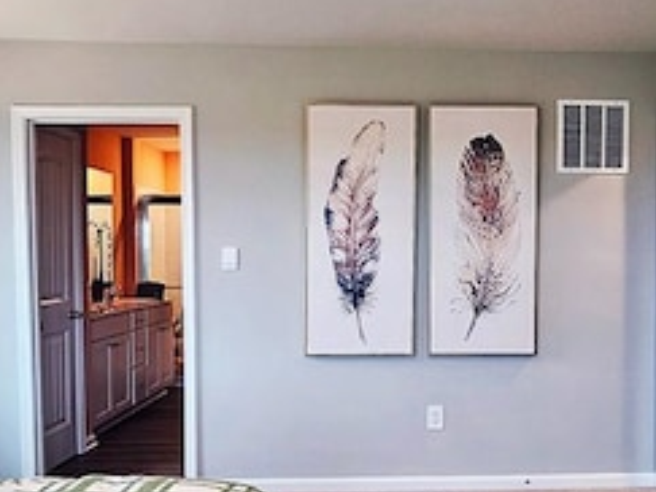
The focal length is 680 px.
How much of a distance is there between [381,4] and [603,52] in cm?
130

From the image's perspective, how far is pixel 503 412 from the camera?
11.4 ft

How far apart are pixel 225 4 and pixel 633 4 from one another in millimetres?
1707

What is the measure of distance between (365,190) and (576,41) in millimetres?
1276

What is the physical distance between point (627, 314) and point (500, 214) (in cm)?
87

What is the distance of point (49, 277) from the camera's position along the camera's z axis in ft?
13.8

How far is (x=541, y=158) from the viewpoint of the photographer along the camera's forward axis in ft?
11.4

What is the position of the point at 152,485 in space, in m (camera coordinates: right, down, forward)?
(-0.43, 0.61, 1.80)

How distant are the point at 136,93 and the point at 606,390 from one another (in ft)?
9.38

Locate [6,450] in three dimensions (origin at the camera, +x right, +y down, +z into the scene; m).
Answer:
(-1.59, 1.05, 3.71)

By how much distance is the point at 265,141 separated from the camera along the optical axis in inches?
142

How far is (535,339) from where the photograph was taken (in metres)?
3.43

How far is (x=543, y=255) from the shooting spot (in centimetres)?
346

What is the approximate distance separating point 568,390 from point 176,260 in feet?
15.0

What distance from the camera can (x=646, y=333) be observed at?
340cm

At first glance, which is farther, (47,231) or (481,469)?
(47,231)

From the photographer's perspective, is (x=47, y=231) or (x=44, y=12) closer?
(x=44, y=12)

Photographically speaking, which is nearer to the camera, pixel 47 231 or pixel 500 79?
pixel 500 79

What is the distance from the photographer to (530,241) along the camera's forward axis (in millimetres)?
3429

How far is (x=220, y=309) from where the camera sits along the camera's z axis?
361 cm

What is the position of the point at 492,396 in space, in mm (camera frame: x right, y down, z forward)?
(886, 792, 3474)
